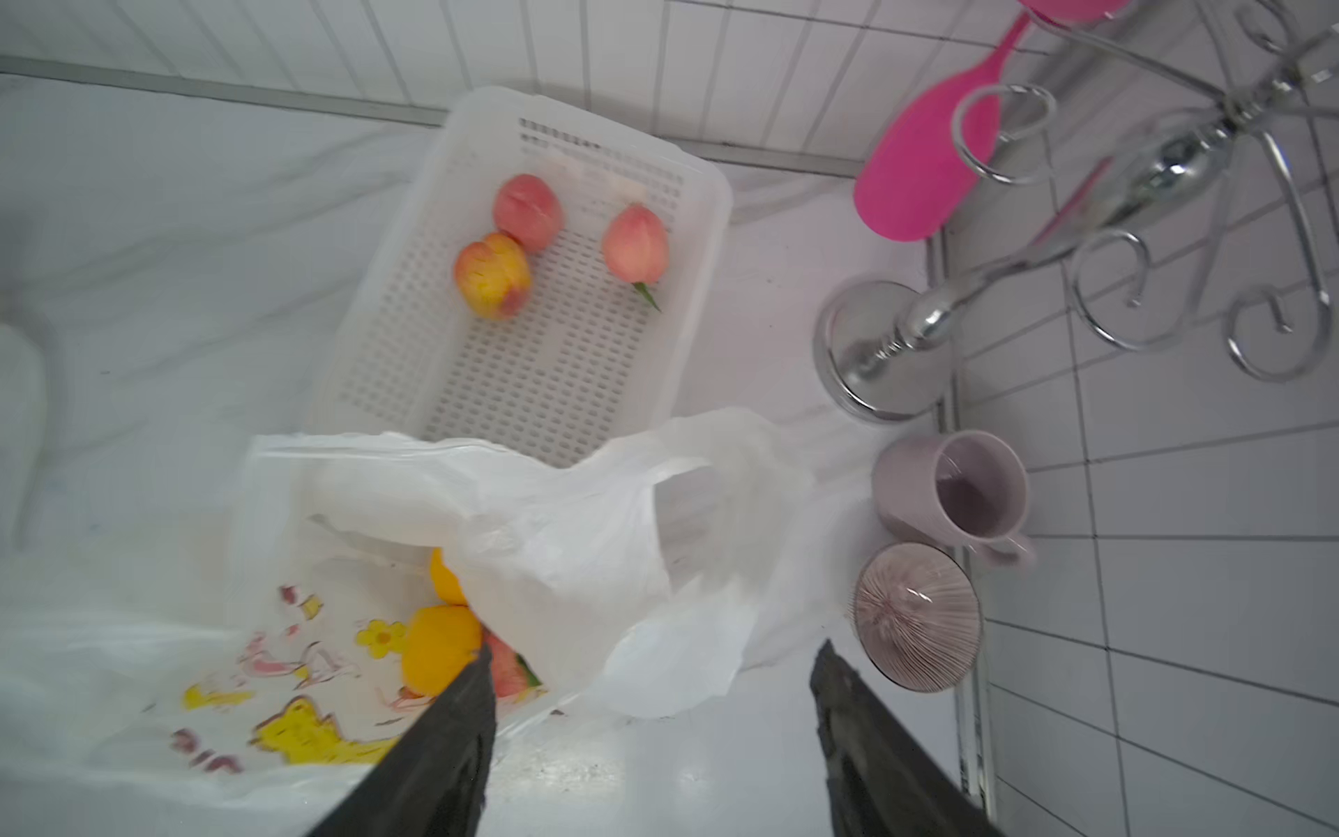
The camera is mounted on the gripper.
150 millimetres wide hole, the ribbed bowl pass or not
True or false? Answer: True.
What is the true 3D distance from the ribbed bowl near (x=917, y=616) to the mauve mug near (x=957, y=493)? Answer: Close to 112 millimetres.
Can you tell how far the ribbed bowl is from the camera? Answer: The ribbed bowl sits about 424 millimetres away.
